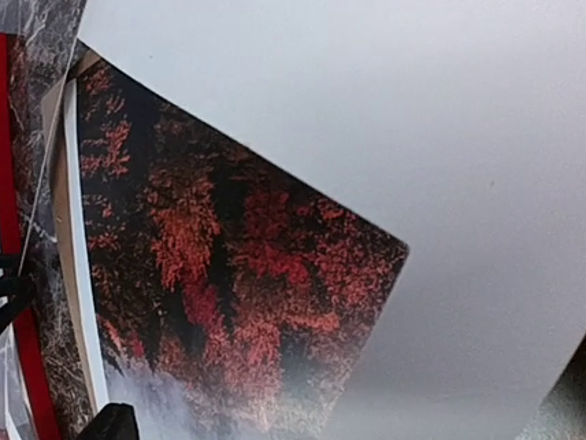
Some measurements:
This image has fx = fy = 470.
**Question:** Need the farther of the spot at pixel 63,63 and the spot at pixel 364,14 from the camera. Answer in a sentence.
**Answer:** The spot at pixel 63,63 is further away.

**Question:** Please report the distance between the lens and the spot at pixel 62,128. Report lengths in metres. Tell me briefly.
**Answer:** Somewhere near 0.271 m.

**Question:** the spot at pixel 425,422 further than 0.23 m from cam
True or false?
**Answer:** False

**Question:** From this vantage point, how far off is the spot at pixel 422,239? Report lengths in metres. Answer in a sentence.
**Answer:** I'd say 0.136 m.

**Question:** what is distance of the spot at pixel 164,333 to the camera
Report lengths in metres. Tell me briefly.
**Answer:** Roughly 0.218 m.

